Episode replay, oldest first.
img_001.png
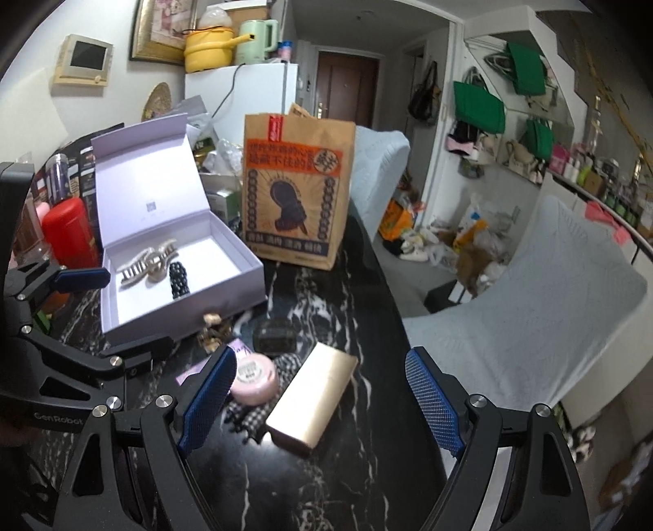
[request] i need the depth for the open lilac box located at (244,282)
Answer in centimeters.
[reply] 30.7
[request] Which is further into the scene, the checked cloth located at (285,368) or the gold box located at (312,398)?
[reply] checked cloth
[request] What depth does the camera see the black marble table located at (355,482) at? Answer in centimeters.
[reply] 16.9
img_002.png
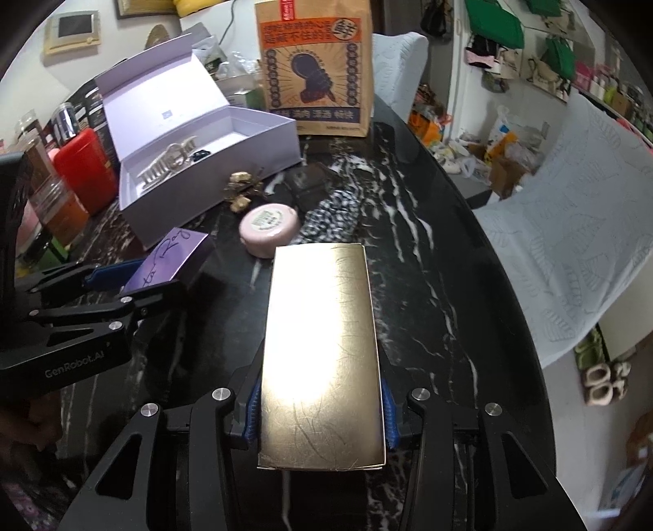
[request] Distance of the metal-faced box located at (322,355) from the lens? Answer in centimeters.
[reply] 9.3
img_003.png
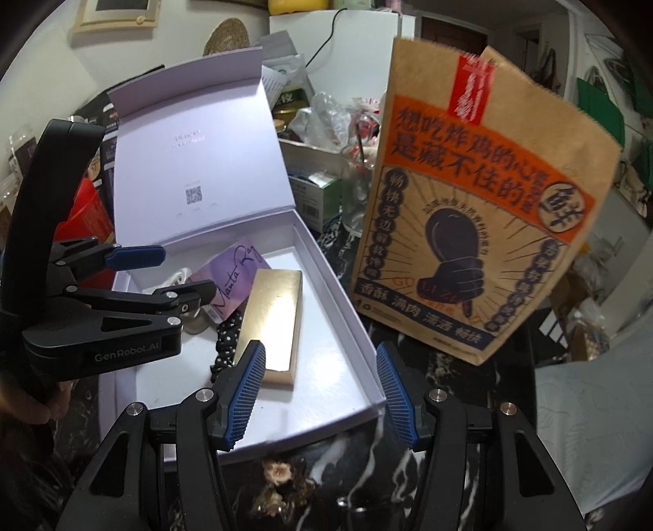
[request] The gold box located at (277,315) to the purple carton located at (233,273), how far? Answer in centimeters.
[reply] 6.6
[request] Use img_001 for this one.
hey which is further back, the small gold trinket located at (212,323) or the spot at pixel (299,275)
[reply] spot at pixel (299,275)
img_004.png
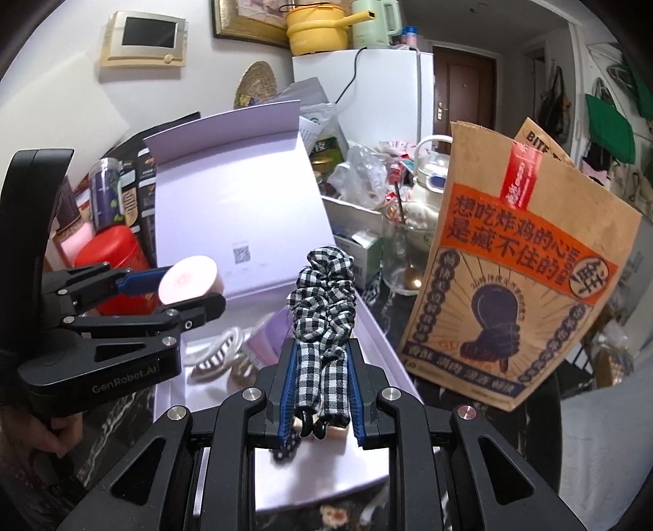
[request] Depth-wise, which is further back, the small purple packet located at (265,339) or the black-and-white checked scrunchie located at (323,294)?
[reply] small purple packet
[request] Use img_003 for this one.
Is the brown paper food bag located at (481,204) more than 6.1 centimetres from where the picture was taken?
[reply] Yes
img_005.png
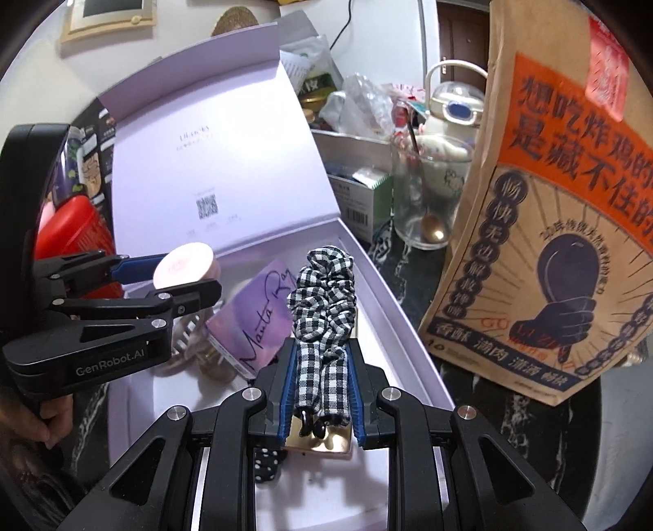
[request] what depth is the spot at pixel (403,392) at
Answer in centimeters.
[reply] 7.8
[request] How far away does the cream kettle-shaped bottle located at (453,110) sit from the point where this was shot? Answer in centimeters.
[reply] 21.0
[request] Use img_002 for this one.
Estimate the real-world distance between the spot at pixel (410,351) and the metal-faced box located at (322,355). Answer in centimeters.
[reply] 8.2
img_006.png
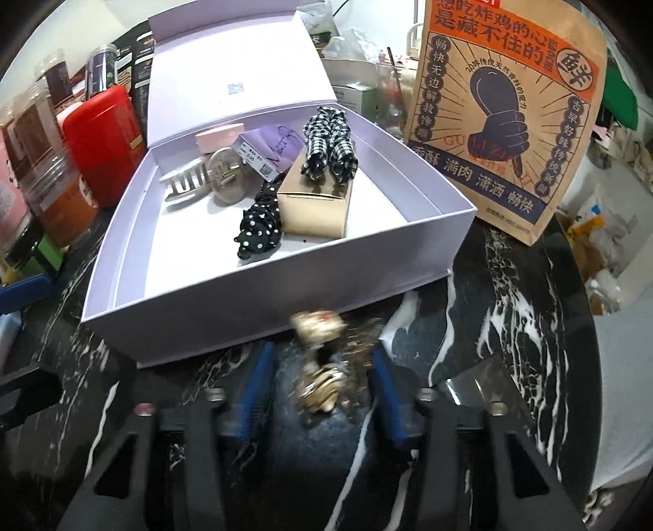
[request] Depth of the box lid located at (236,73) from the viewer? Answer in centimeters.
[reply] 21.3
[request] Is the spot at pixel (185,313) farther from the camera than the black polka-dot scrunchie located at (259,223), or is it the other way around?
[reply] black polka-dot scrunchie located at (259,223)
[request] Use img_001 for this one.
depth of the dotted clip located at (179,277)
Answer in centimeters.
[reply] 32.2
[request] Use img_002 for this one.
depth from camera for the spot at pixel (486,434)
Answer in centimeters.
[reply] 5.1
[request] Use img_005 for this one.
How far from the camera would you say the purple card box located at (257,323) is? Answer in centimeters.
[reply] 17.0
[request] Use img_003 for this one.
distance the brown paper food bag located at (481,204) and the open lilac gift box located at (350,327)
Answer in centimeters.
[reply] 13.1
